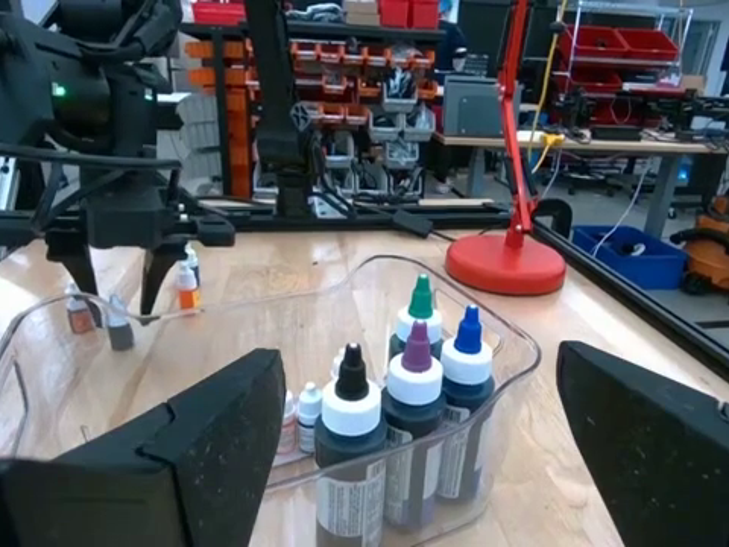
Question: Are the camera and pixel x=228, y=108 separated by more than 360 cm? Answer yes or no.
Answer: No.

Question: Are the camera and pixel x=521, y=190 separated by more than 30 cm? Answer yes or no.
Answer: Yes.

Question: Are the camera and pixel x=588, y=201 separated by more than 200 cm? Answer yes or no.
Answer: Yes.

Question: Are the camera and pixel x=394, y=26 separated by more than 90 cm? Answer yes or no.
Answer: Yes.

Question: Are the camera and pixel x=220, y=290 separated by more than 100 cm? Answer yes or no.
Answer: No.

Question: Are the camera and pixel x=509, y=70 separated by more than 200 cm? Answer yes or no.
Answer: No.

